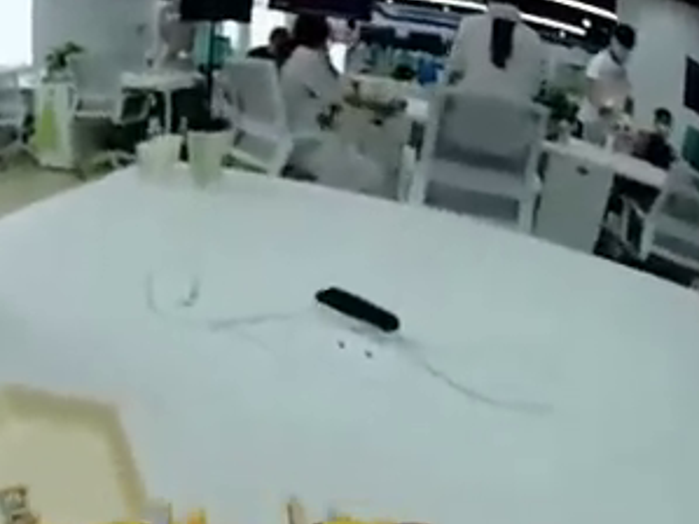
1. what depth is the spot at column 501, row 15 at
73.6 inches
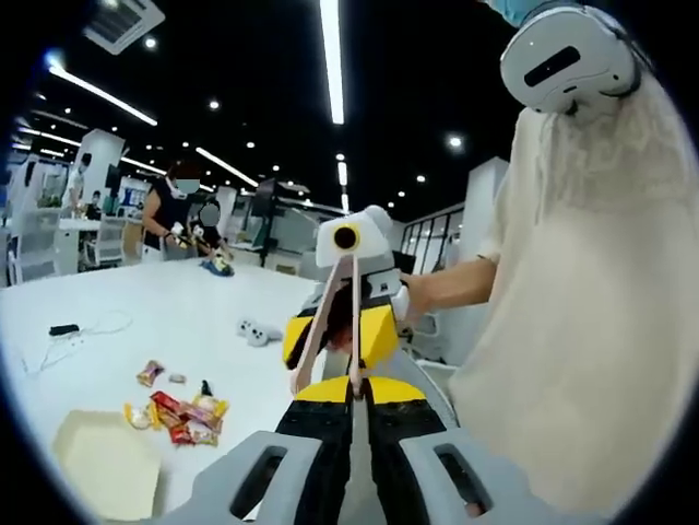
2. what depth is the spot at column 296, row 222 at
216.7 inches
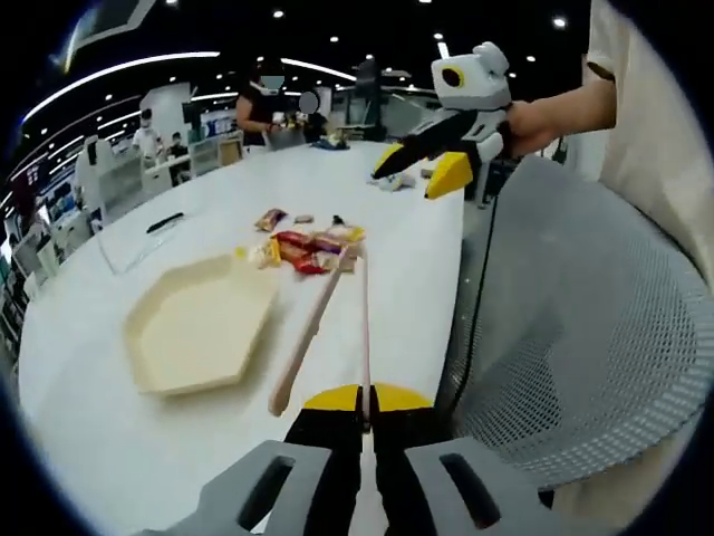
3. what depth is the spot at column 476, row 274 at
12.6 inches
